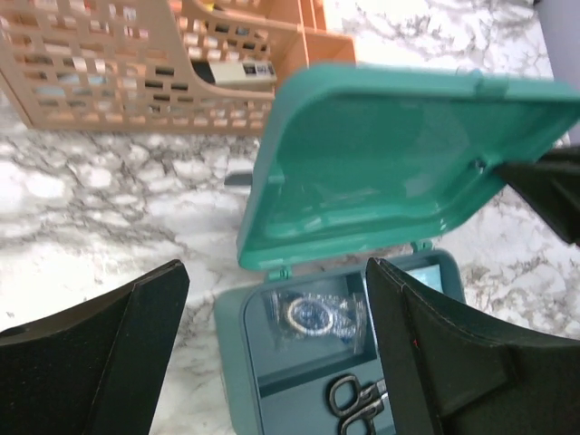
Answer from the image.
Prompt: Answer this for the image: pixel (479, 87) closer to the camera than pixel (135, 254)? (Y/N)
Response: Y

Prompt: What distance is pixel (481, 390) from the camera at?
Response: approximately 6.2 cm

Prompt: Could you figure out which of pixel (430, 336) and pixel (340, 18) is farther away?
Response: pixel (340, 18)

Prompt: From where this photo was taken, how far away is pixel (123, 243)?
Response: approximately 34.3 cm

